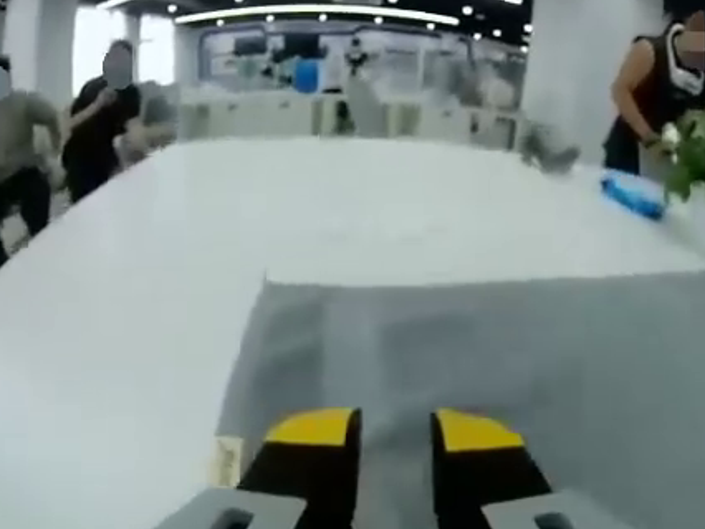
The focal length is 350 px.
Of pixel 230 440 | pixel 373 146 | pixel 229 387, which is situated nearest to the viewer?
pixel 230 440

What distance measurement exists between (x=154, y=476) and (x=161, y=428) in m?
0.035

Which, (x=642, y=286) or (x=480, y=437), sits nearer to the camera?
(x=480, y=437)

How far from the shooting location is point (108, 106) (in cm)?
141.4

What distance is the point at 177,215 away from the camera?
17.87 inches

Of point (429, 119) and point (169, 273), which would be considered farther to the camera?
point (429, 119)

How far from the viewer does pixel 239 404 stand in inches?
8.01

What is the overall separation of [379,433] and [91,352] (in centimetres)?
23.5

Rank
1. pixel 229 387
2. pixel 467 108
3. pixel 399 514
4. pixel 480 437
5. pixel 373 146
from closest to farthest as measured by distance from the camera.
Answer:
pixel 480 437, pixel 399 514, pixel 229 387, pixel 373 146, pixel 467 108

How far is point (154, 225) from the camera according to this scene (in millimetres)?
424

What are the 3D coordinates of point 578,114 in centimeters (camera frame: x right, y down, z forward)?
(202.9, -139.1, 251.6)

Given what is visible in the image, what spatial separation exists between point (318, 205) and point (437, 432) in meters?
0.419

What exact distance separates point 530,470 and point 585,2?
388.1 centimetres

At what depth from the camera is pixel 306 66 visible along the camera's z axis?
104.84 inches

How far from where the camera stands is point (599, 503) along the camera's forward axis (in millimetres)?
128

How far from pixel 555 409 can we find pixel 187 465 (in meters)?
0.236

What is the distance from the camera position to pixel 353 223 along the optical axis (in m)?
0.442

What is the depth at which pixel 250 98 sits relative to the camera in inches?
86.05

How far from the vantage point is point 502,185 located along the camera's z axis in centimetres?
63.9

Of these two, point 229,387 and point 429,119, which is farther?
point 429,119

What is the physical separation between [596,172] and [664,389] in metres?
0.997

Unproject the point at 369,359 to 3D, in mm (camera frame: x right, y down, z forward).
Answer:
(12, 67, 243)

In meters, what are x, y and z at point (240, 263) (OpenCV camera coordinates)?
(-0.115, -0.001, 0.349)
